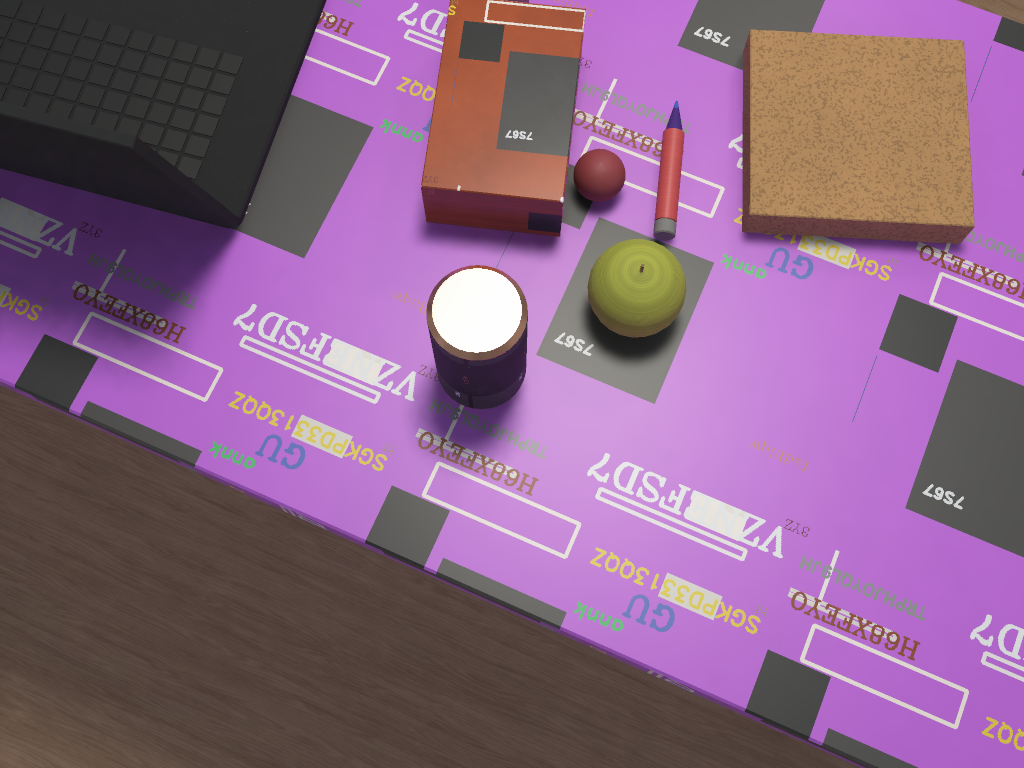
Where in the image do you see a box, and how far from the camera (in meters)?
(856, 137), 0.920 meters

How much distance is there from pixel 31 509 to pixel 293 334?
3.617ft

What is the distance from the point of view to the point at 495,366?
2.616 ft

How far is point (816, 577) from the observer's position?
855 millimetres

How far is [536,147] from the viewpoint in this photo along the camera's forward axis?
0.886 m

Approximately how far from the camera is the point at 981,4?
208.9 centimetres

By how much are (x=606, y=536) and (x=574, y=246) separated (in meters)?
0.225

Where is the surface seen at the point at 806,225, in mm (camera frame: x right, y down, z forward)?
(222, -119, 914)

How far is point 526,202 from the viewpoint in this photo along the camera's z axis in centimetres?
88.1

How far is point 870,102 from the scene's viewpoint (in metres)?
0.929

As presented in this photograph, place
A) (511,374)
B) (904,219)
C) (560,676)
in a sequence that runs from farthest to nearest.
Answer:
(560,676) > (904,219) > (511,374)

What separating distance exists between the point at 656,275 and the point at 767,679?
290 mm

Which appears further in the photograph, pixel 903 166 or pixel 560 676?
pixel 560 676

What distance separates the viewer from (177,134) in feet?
3.098

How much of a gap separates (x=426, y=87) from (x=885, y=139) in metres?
0.359

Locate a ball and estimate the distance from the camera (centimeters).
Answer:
(599, 175), 90.6 centimeters

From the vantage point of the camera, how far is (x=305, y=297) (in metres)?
0.918

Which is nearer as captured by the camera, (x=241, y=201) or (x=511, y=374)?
(x=511, y=374)

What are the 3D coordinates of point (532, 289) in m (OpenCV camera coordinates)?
(0.016, -0.072, 0.919)
